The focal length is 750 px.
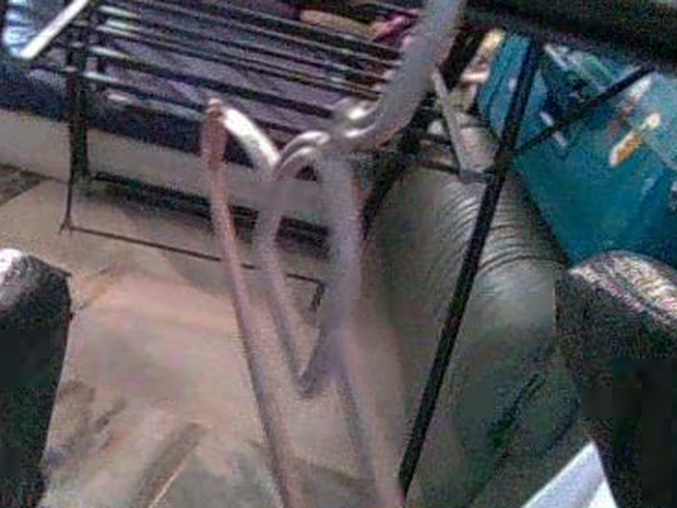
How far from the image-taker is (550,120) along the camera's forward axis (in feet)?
3.16

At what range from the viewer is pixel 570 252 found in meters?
0.86

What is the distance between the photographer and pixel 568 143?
0.91 meters

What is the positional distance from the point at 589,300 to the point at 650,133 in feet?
2.45

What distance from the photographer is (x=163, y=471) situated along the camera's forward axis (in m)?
0.99

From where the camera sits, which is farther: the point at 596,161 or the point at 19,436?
the point at 596,161

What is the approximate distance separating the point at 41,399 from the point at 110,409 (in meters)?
1.00

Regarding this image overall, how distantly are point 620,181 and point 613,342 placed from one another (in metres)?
0.76

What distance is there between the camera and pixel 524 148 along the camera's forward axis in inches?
35.03

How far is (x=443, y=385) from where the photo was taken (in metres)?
0.88

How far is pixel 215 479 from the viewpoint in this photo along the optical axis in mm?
1002

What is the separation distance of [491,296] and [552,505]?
0.33 meters

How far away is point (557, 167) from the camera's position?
0.92 m

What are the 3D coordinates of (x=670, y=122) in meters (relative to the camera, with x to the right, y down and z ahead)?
(0.318, -0.127, 0.757)

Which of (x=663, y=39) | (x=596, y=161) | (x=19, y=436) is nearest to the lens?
(x=19, y=436)

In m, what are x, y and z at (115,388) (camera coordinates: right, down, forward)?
(-0.321, 0.195, 1.064)

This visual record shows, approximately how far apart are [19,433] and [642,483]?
0.07m

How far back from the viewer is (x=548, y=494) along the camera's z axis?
567 mm

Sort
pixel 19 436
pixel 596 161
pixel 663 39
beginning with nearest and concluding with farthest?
1. pixel 19 436
2. pixel 663 39
3. pixel 596 161

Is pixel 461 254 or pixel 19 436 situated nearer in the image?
pixel 19 436

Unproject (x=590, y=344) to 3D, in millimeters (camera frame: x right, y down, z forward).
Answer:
(31, 11, 97)
